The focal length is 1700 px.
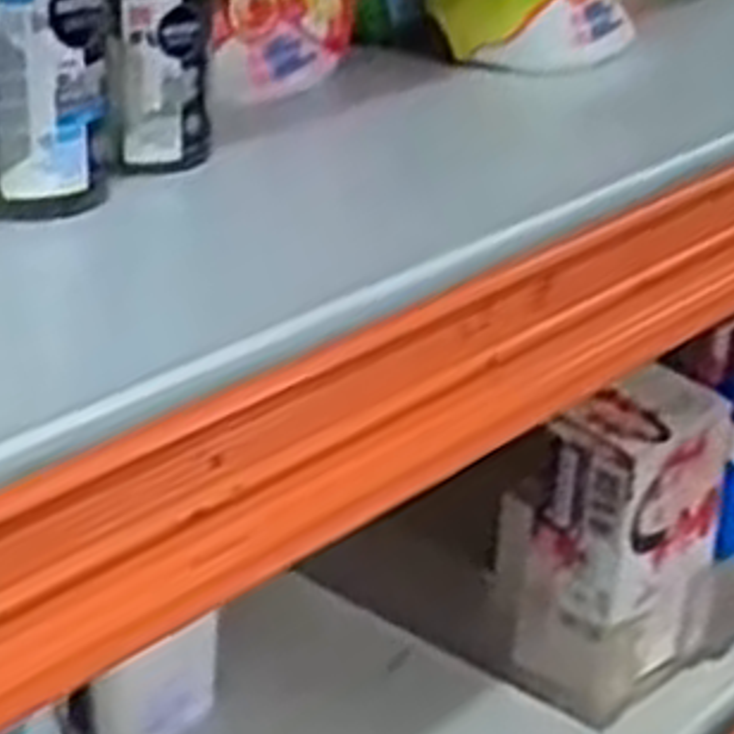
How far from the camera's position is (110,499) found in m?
0.30

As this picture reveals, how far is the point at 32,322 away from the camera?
1.317ft

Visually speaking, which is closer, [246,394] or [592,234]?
[246,394]

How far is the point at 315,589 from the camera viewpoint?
62.8cm

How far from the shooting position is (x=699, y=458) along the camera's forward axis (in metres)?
0.56

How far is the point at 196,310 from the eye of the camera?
454 mm

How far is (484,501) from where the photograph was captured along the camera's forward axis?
0.59 metres

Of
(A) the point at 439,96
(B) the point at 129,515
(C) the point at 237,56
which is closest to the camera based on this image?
(B) the point at 129,515

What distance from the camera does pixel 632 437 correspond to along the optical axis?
1.752 ft

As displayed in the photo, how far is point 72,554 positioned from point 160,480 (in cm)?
2.4

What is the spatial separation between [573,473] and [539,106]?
118 mm

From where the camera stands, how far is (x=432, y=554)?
0.60m

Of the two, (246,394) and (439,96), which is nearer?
(246,394)

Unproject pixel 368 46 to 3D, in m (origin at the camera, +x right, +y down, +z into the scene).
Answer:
(0.000, -0.105, 0.557)

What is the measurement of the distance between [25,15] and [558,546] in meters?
0.27

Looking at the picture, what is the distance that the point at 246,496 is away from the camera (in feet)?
1.05

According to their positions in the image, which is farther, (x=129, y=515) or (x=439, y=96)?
(x=439, y=96)

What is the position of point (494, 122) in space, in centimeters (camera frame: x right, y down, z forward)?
(4.1, -7.9, 55.4)

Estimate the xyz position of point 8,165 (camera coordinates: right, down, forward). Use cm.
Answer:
(-8.3, -4.6, 38.6)

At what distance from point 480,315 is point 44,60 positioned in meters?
0.11

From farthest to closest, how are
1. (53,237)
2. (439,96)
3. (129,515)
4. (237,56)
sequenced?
(439,96), (237,56), (53,237), (129,515)

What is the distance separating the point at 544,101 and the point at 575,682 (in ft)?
0.62
